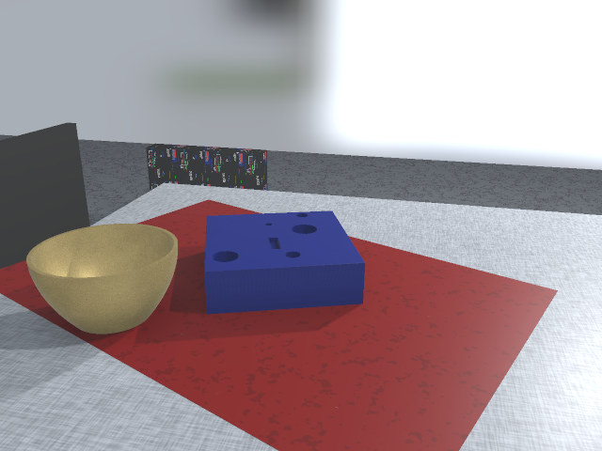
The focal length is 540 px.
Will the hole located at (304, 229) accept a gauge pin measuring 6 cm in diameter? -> nope
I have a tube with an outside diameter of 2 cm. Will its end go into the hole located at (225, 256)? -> yep
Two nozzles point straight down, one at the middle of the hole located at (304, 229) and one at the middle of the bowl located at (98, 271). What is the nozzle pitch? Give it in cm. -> 24
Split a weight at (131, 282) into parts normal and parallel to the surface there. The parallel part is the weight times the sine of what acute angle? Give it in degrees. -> 83
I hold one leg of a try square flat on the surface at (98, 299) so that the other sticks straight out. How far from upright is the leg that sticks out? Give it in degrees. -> 75
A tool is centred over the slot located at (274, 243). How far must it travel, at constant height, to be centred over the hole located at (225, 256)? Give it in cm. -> 7
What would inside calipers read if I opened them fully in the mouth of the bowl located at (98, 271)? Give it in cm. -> 14
